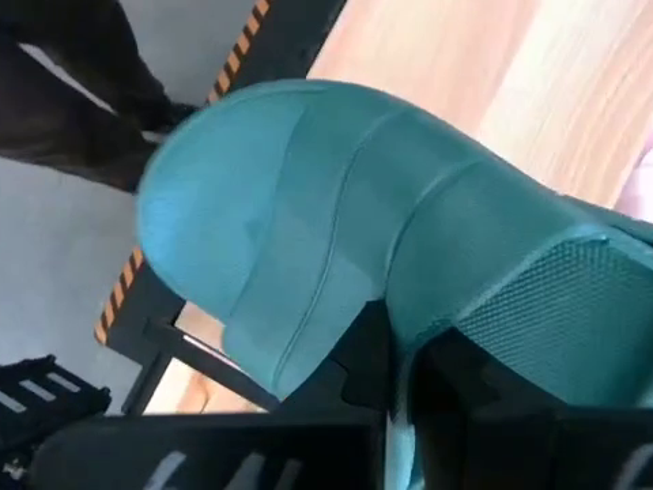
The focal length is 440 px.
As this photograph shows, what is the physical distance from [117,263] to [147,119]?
402 mm

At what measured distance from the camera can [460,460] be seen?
6.1 cm

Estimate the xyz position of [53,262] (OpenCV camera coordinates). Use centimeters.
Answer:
(-75.9, 4.8, 128.8)

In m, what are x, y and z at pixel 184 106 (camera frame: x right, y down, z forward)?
(-0.388, -0.380, 1.247)

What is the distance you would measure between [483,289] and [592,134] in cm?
22.5

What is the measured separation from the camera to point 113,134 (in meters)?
1.00

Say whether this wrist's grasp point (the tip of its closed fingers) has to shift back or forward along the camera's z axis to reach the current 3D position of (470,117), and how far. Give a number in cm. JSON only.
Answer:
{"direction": "forward", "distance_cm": 15.3}

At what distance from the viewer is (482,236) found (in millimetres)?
87

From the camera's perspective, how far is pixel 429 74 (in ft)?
0.88

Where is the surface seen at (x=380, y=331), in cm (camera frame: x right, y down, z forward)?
(1.1, 1.7, 8.7)

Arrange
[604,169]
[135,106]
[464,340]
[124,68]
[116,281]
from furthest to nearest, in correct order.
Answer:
1. [116,281]
2. [135,106]
3. [124,68]
4. [604,169]
5. [464,340]

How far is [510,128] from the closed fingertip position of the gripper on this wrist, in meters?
0.20

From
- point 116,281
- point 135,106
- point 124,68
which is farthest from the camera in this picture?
point 116,281

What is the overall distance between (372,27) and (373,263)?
219mm

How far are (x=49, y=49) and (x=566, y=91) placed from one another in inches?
38.35

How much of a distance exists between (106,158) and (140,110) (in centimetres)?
21.1

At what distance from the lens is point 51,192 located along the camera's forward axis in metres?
1.30

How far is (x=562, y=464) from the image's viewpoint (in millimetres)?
36

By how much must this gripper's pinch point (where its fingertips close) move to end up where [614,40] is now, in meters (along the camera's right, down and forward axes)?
(0.155, -0.143, 0.146)

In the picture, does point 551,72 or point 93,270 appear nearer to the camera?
point 551,72

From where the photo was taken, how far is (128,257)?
1.26m

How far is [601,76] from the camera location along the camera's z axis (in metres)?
0.25

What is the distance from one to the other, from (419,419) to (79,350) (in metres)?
1.40

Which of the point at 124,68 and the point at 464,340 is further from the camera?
the point at 124,68

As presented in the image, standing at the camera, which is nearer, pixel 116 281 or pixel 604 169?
pixel 604 169

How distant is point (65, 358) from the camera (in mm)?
1267

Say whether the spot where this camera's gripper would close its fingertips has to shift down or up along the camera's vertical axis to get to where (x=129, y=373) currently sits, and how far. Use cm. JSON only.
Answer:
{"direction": "down", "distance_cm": 33.2}
